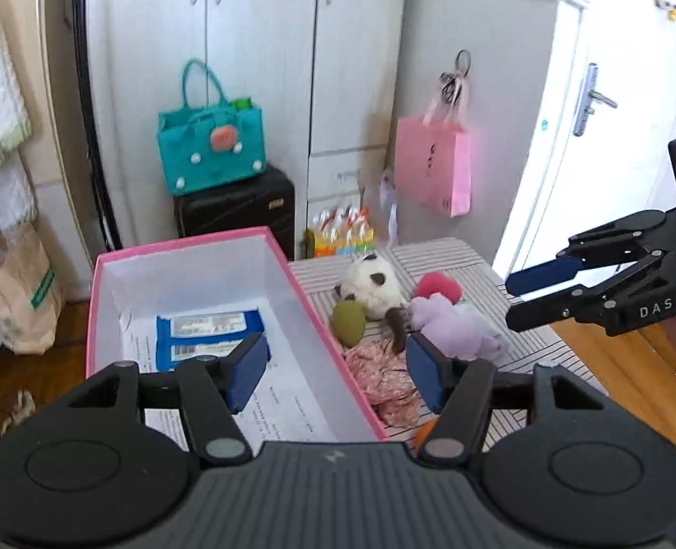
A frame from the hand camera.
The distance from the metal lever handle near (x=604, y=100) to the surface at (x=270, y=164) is 1003 mm.
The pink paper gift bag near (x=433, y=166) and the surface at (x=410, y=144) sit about 124 mm from each other.
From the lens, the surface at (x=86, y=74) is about 724 mm away.
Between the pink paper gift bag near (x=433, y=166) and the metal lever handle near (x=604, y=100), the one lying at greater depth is the pink paper gift bag.
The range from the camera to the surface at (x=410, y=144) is 1117 mm.
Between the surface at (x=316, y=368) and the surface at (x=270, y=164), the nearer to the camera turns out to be the surface at (x=316, y=368).
